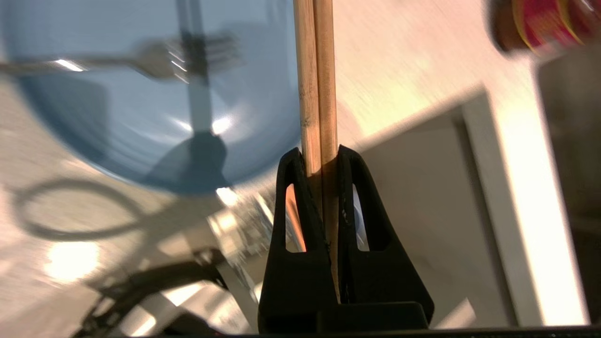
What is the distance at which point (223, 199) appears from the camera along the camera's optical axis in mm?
234

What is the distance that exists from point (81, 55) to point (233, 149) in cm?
11.1

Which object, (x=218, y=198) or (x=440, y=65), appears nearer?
(x=218, y=198)

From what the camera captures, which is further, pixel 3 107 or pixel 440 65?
pixel 440 65

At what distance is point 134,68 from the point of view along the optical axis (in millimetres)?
202

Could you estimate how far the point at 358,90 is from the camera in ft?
0.951

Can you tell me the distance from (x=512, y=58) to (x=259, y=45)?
352mm

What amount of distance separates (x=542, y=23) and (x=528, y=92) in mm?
127

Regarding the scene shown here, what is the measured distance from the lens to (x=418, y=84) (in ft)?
1.059

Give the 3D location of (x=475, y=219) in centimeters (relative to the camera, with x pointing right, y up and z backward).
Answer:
(28.0, -7.2, -47.3)

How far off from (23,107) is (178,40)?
10.4 cm

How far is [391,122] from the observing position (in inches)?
12.08

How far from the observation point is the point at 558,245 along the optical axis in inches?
17.05

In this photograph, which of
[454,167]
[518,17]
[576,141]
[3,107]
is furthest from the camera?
[576,141]

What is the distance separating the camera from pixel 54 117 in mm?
180

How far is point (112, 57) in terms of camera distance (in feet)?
0.644

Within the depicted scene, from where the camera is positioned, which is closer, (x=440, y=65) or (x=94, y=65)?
(x=94, y=65)

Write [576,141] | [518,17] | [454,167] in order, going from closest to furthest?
[518,17] < [454,167] < [576,141]

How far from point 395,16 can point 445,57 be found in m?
0.080

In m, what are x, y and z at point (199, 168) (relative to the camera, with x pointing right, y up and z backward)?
(-0.071, 0.004, -0.217)

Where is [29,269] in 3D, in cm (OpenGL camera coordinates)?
(-16.6, -5.9, -18.4)

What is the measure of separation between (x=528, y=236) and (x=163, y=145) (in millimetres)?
465

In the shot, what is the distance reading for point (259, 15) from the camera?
236mm
